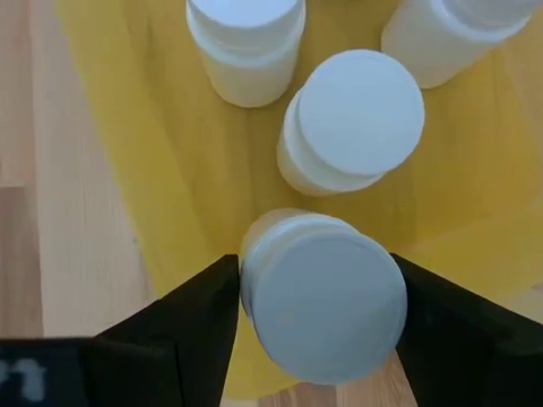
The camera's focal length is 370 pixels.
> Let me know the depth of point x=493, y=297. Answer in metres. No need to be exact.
0.17 metres.
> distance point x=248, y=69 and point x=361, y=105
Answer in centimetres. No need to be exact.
4 centimetres.
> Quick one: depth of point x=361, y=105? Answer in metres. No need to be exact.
0.10 metres.
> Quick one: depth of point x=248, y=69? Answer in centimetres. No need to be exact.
13 centimetres.
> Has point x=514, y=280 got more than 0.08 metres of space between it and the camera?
Yes.
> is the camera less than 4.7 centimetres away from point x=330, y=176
No.
